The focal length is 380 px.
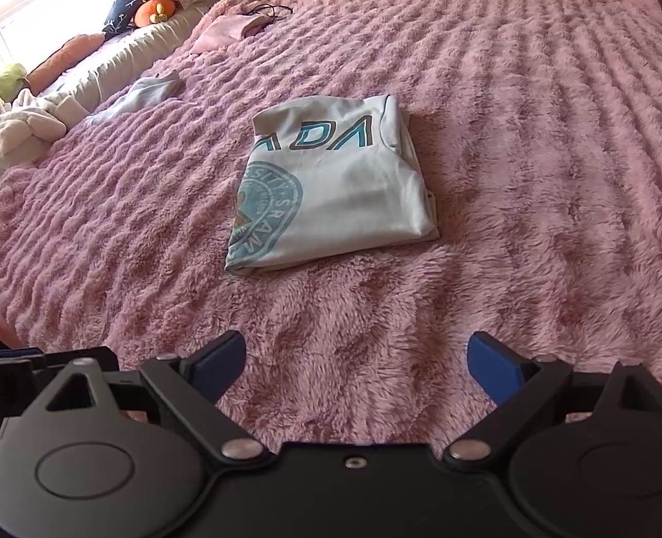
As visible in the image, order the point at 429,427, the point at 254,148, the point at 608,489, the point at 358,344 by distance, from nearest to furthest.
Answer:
1. the point at 608,489
2. the point at 429,427
3. the point at 358,344
4. the point at 254,148

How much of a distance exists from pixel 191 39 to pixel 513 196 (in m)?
1.543

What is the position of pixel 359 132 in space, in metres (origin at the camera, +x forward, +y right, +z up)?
(0.515, 0.038, 0.191)

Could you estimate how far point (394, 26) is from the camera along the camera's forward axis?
2.931 ft

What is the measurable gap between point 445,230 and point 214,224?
28.9 centimetres

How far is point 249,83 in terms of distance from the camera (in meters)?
0.815

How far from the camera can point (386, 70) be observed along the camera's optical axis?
0.671m

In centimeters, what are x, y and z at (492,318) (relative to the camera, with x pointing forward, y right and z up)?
(30.6, 13.6, -4.3)

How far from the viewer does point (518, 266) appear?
329 millimetres

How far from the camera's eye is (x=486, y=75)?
572mm

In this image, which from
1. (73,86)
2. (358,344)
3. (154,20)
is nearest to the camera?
(358,344)

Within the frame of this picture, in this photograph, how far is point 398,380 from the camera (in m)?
0.299

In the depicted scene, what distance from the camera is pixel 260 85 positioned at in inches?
31.34

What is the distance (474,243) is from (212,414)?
34.0cm

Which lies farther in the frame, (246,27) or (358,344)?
(246,27)

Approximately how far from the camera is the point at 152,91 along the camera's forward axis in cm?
93.7

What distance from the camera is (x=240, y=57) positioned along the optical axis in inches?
39.45

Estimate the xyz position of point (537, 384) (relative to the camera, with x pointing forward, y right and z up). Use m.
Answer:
(0.074, 0.045, -0.026)

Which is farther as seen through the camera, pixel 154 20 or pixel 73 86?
pixel 154 20

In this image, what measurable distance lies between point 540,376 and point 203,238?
1.492ft

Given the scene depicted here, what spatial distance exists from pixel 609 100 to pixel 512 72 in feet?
0.608

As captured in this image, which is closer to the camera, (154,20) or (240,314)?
(240,314)

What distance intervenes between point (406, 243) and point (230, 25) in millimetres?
1296
